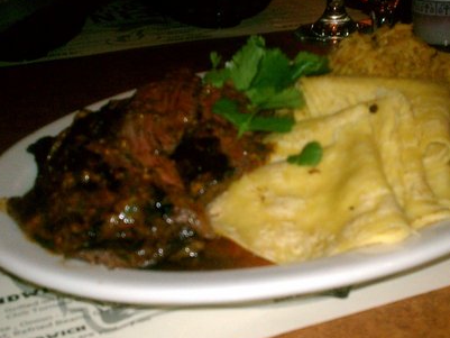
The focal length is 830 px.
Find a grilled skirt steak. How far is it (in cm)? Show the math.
Pixel: (141, 181)
Endpoints: (20, 224), (258, 136)
Size in pixels = sqrt((258 - 20)^2 + (224 - 136)^2) = 254 px
Actual size ≈ 13.1 cm
Depth = focal length * actual size / size in pixels = 830 * 13.1 / 254 = 42.8 cm
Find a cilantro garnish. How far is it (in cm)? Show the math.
Pixel: (263, 84)
Endpoints: (213, 106), (327, 63)
Size in pixels = sqrt((327 - 213)^2 + (106 - 63)^2) = 122 px
Actual size ≈ 6.9 cm
Depth = focal length * actual size / size in pixels = 830 * 6.9 / 122 = 46.9 cm
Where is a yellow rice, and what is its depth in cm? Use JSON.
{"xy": [395, 57], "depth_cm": 52.9}
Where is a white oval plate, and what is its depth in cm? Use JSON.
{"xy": [301, 277], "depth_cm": 35.5}
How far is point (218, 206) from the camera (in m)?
0.44
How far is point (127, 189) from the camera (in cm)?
42.1
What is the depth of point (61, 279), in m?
0.37
